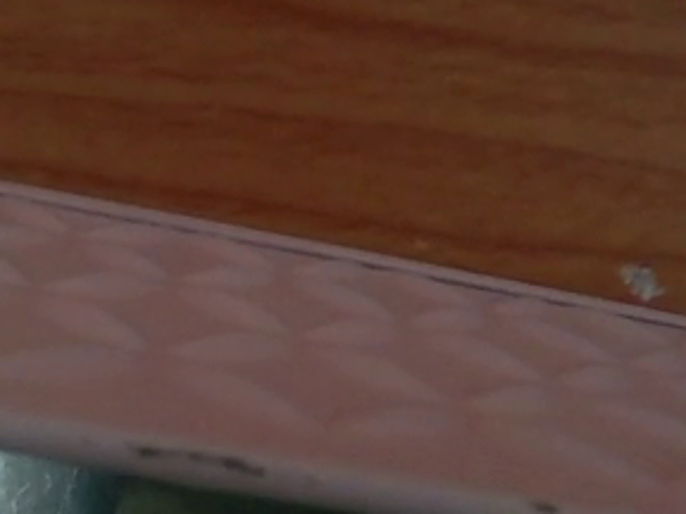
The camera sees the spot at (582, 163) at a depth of 9.0 centimeters.
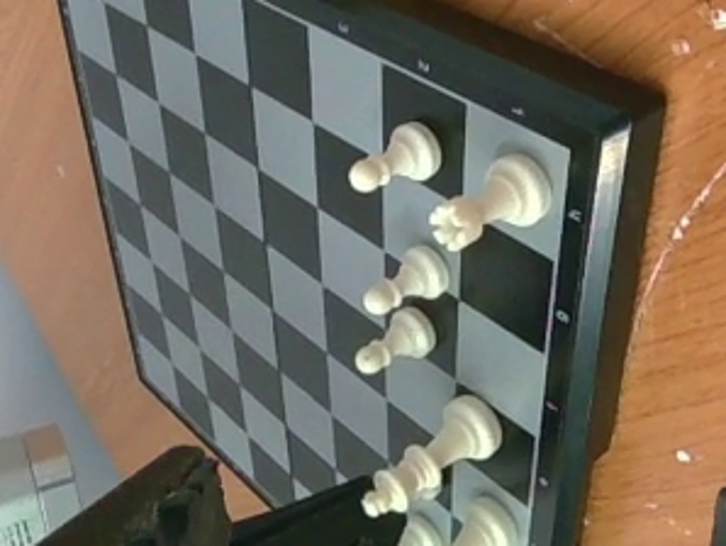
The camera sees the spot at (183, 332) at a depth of 45.4 centimeters.
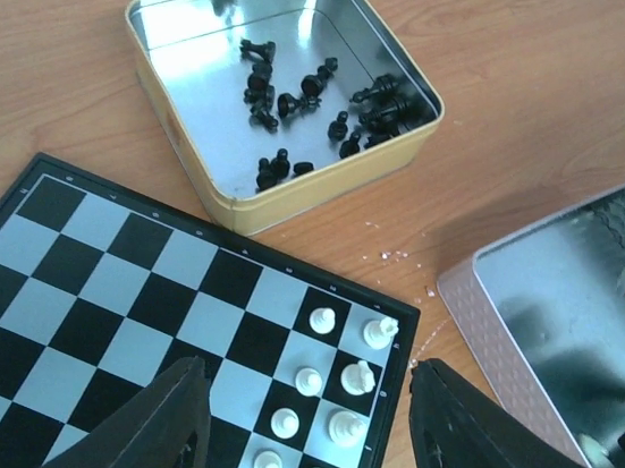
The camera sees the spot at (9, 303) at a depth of 25.6 centimeters.
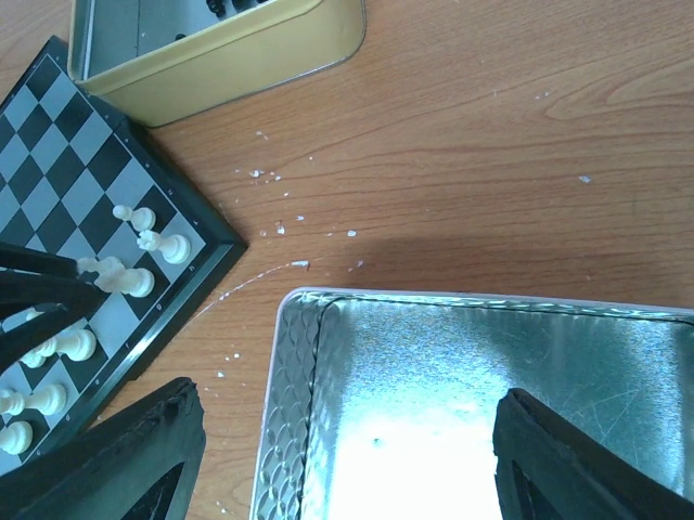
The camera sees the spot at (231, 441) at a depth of 23.6 centimeters.
